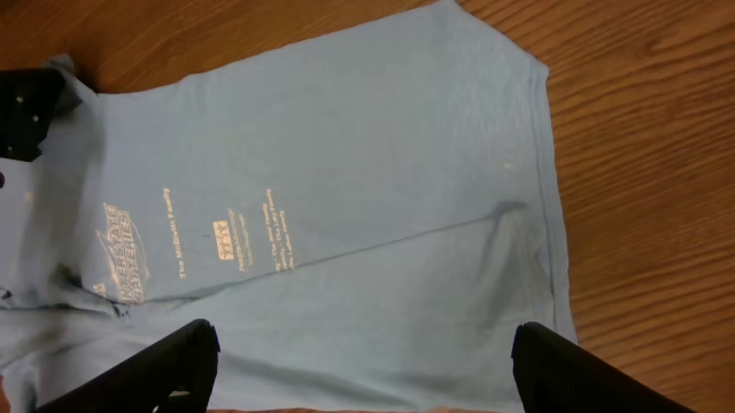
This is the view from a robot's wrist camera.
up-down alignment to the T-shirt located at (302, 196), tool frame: down: 73 millimeters
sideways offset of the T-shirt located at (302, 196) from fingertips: left: 62 millimeters
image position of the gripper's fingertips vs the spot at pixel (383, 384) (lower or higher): higher
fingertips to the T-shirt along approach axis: 264 millimeters
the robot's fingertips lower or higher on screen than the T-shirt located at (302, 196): lower
